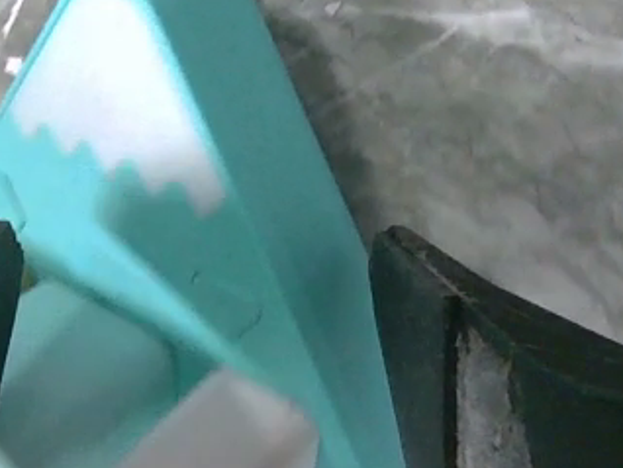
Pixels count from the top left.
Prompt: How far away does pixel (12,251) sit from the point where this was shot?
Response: 14.6 centimetres

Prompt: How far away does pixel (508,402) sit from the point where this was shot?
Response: 8.2 centimetres

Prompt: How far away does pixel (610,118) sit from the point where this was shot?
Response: 15.0 centimetres

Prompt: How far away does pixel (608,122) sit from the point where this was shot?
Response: 15.0 centimetres

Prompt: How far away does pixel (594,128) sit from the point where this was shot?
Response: 15.2 centimetres

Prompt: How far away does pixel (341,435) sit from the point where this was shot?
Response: 14.9 centimetres

